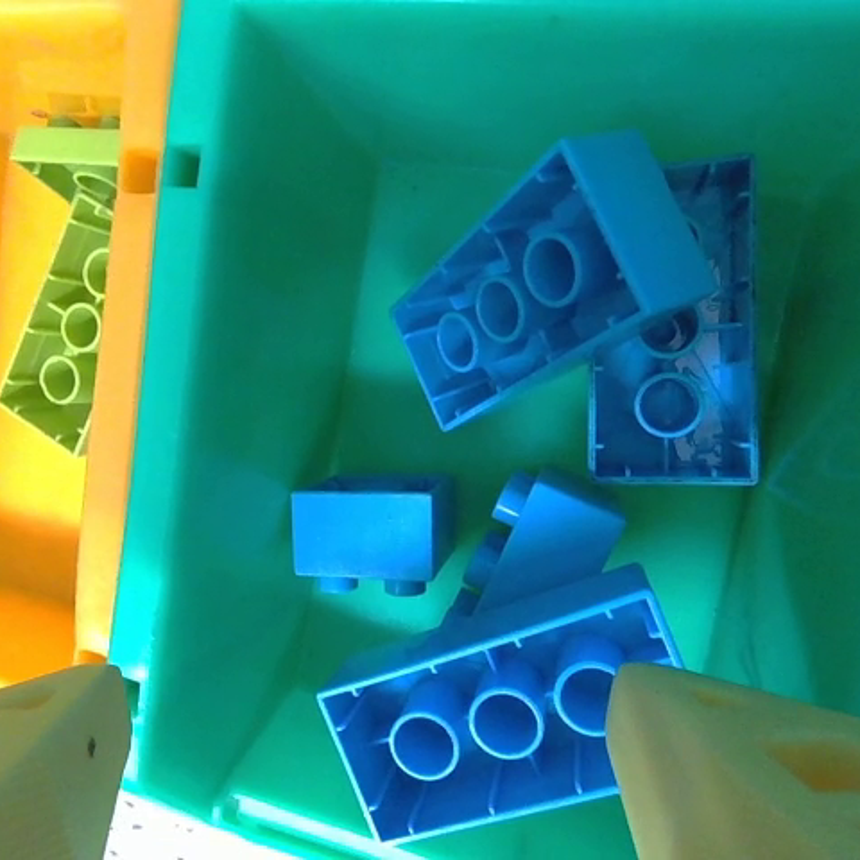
side shift to align with the lime green lego @ (68, 343): 7.9 cm to the left
TCP lateral offset to the green container @ (230, 359): 2.4 cm to the left
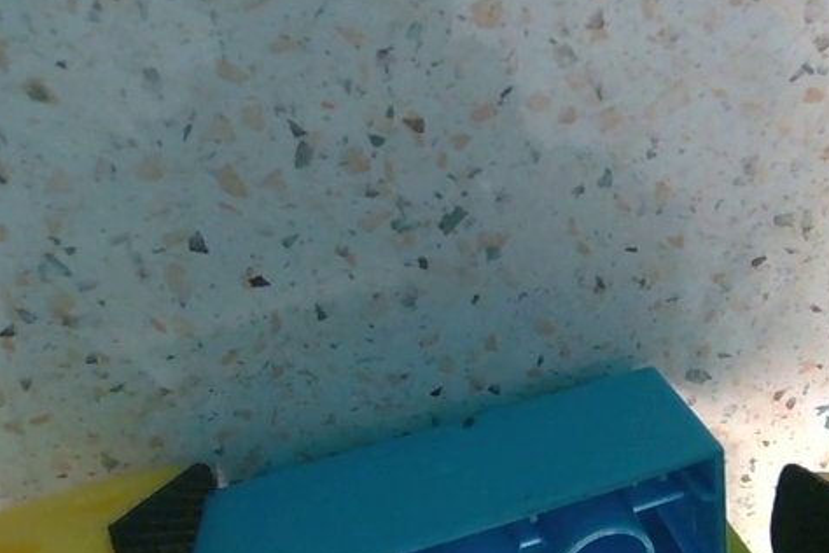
side shift to align with the light blue rectangular plastic brick @ (453, 518): 0.5 cm to the left
